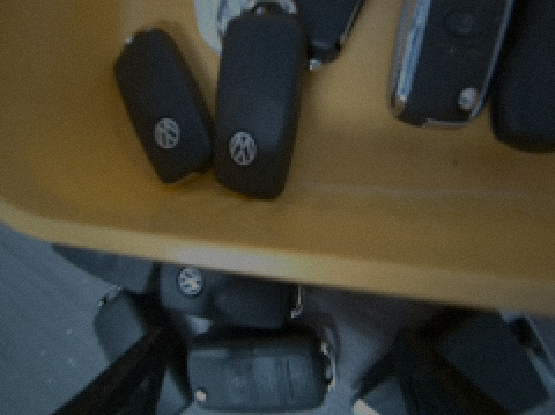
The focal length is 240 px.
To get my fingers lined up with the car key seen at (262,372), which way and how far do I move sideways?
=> 1.2 centimeters to the left
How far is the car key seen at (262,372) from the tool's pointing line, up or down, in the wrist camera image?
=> 1.8 centimeters down
